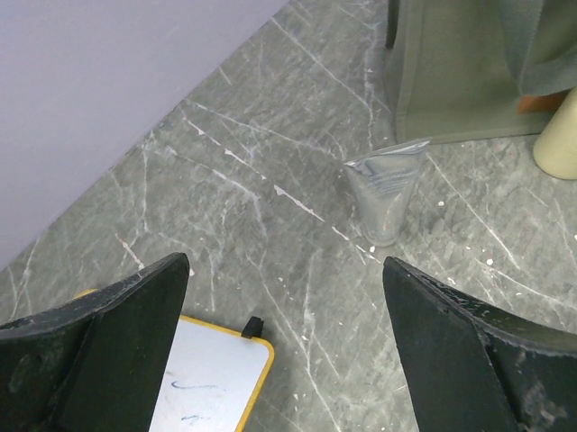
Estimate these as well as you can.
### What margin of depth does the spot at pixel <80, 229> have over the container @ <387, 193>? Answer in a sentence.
Behind the container @ <387, 193>, at a greater camera distance, sits the spot at pixel <80, 229>, by 9.5in.

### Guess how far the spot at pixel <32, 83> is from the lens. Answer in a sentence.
From the lens, the spot at pixel <32, 83> is about 18.7in away.

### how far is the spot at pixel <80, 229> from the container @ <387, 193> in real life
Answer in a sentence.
The distance of the container @ <387, 193> from the spot at pixel <80, 229> is about 19.9in.

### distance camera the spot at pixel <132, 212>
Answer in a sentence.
The spot at pixel <132, 212> lies at roughly 22.7in from the camera.

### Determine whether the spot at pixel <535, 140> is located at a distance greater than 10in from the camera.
yes

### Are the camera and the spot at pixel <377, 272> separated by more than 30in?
no

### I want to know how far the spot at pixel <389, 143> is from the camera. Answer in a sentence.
Along the camera's viewing axis, the spot at pixel <389, 143> is 20.8in out.

